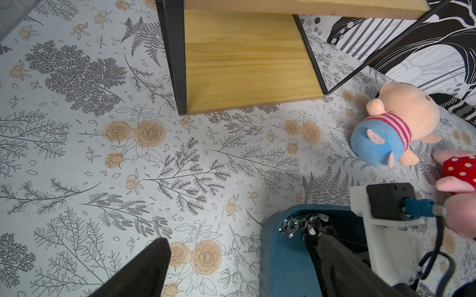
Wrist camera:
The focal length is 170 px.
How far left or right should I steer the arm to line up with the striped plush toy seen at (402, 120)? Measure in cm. 29.4 cm right.
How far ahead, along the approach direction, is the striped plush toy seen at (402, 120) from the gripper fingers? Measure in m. 0.229 m.
